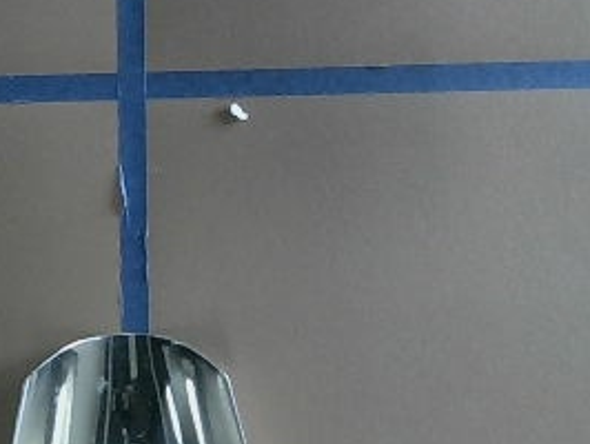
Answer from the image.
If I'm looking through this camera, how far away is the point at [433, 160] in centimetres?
Approx. 38.2 centimetres
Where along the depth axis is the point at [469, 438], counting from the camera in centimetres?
Approx. 38.0 centimetres
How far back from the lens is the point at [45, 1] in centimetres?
Approx. 36.6 centimetres
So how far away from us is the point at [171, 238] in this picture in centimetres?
Approx. 36.9 centimetres
